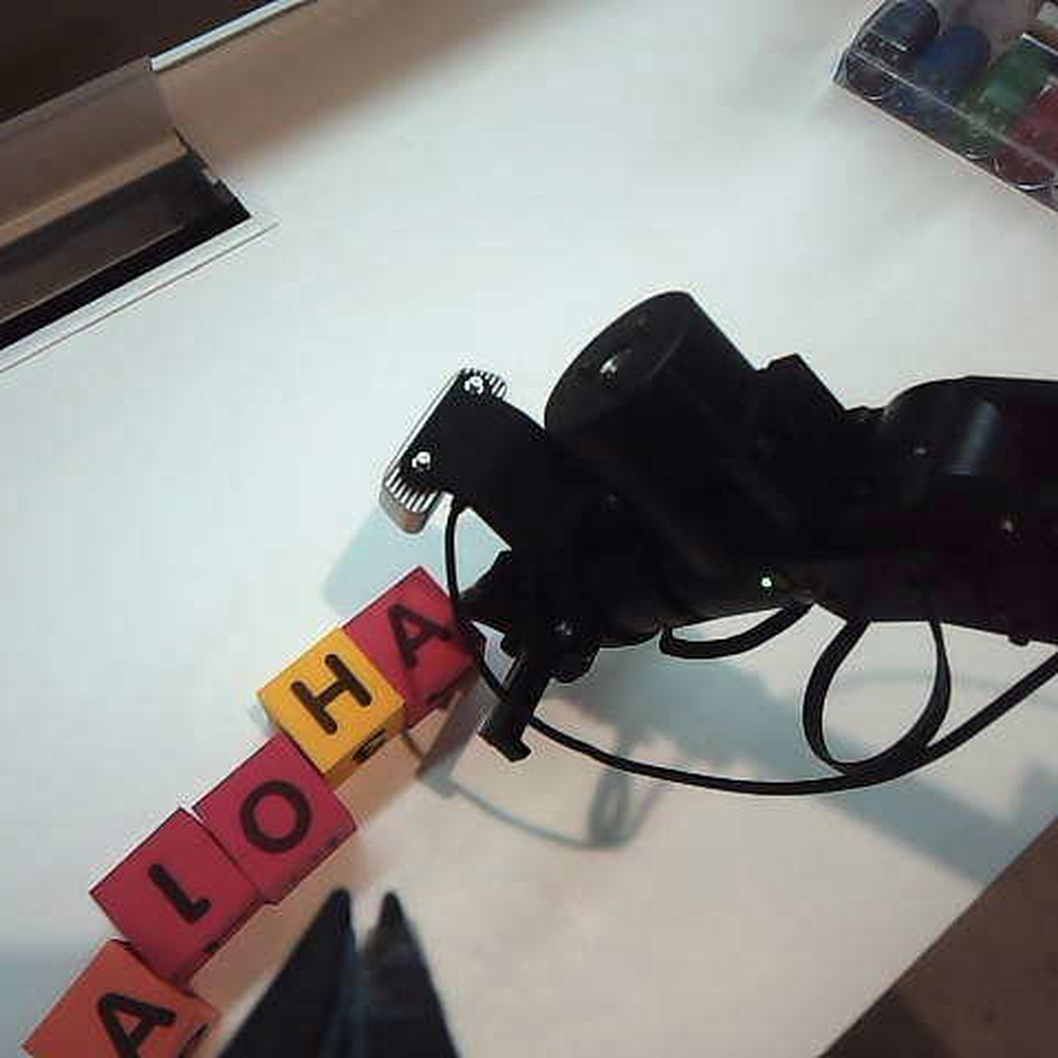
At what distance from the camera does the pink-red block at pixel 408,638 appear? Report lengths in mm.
roughly 484 mm
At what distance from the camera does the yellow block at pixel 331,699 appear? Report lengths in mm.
roughly 472 mm
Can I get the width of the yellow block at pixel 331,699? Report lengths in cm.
roughly 5.0 cm
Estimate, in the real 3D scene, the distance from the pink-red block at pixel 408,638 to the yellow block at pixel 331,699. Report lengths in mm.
roughly 47 mm
